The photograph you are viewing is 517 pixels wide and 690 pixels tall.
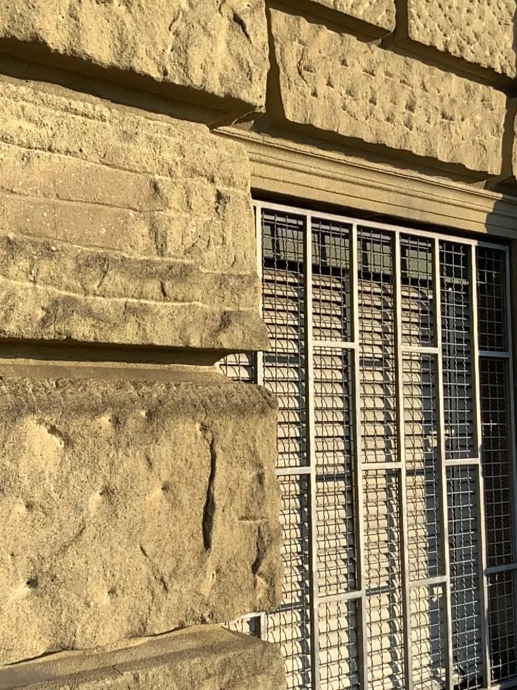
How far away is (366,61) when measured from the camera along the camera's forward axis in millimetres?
2580

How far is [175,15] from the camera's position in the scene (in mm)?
1691

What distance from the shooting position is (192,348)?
5.68ft

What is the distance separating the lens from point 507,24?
10.2ft

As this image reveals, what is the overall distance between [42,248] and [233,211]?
0.45 metres

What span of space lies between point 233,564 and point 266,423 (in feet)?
0.93

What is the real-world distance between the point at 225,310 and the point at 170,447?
291 millimetres

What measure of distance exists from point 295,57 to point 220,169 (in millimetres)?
763

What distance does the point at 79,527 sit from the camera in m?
1.45

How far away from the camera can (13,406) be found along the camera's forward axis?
140 cm

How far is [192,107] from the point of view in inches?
80.5

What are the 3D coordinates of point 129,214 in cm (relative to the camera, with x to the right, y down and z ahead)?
(-24, -24, 160)

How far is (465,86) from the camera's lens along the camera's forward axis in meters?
2.89

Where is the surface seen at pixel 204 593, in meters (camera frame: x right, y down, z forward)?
(-0.10, 0.44, 1.59)

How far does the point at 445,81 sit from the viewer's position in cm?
282

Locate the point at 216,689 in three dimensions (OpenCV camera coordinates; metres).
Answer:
(-0.08, 0.62, 1.60)
